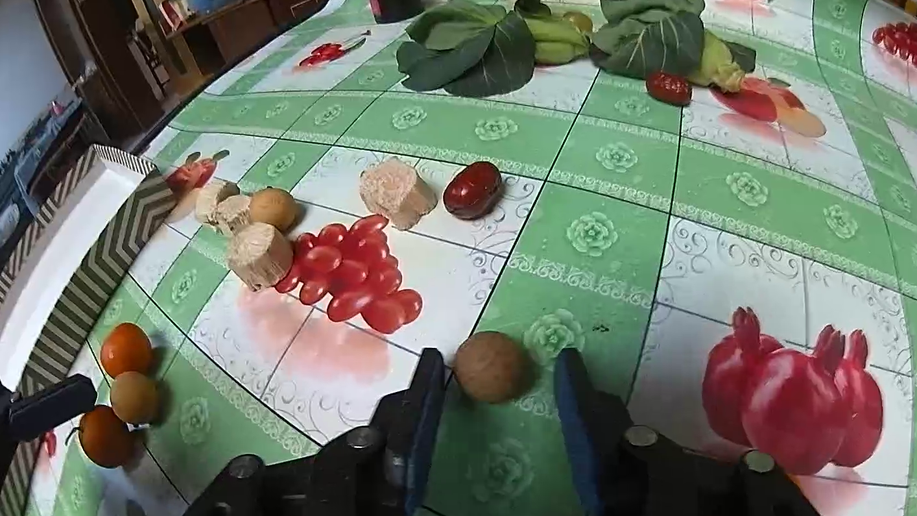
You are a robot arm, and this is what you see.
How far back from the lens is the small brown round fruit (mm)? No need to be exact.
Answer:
approx. 115 millimeters
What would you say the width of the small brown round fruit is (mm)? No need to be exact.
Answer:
approx. 25 millimeters
